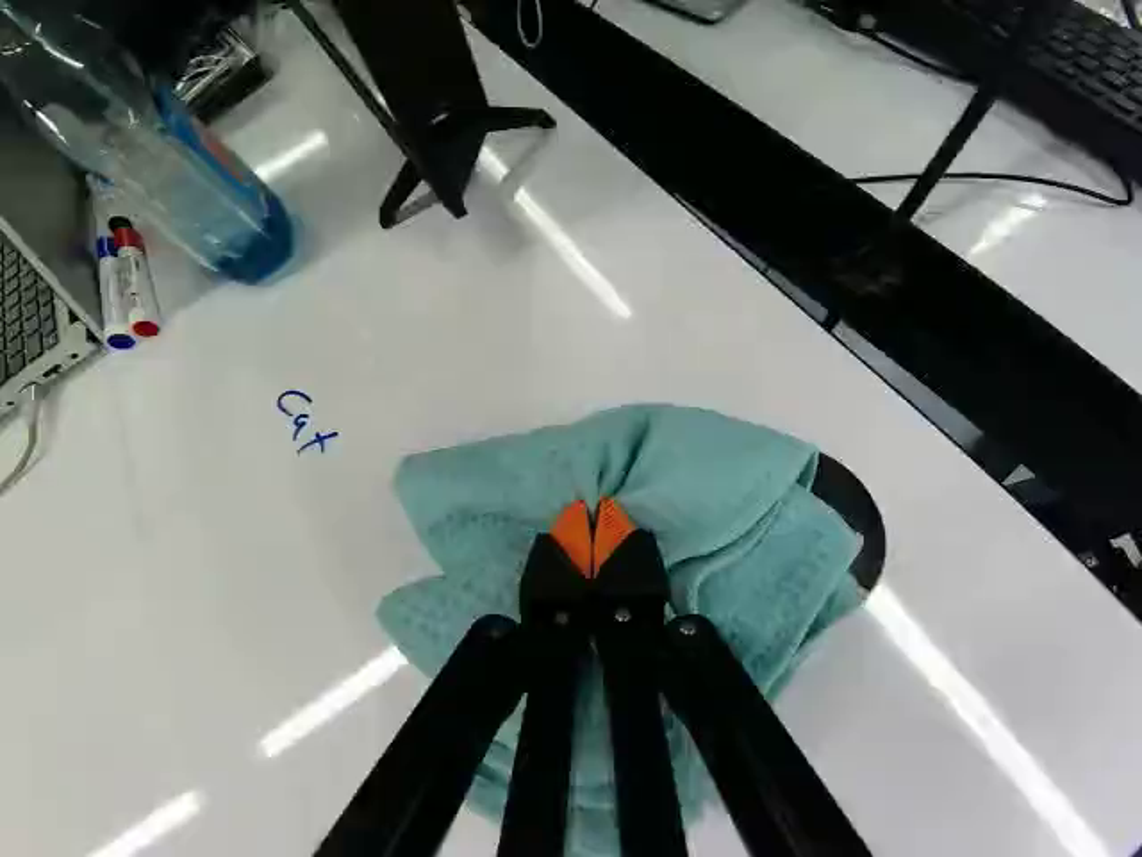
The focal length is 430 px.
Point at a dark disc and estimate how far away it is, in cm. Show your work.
Pixel: (860, 497)
Edges: (822, 453), (881, 576)
Size in the image = √((881 - 822)² + (576 - 453)²) = 136 px
Physical size ≈ 6.4 cm
Depth = focal length × physical size / size in the image = 430 × 6.4 / 136 = 20.2 cm
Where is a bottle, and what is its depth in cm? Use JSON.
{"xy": [243, 229], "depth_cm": 28.6}
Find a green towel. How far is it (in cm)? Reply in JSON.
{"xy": [696, 475], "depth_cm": 19.1}
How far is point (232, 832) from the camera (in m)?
0.201
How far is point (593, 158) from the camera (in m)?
0.313
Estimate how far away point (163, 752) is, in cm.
21.8
